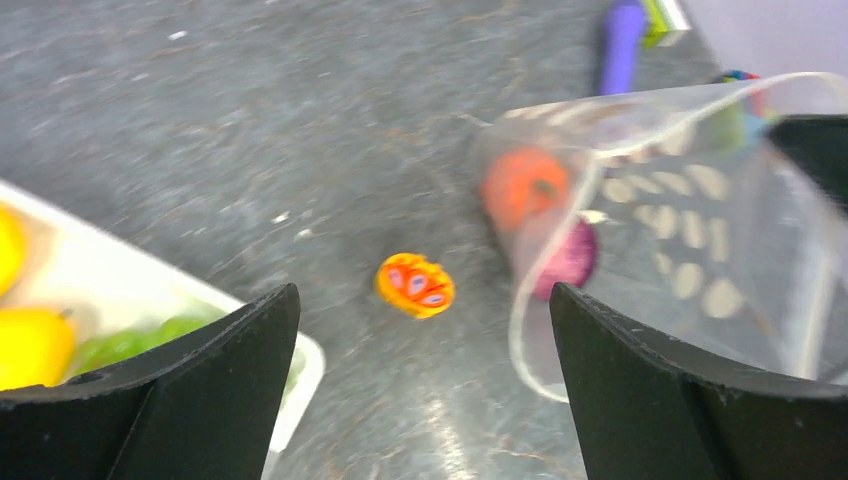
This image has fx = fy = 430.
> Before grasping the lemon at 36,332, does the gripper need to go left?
yep
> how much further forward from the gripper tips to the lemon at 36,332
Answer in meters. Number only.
0.049
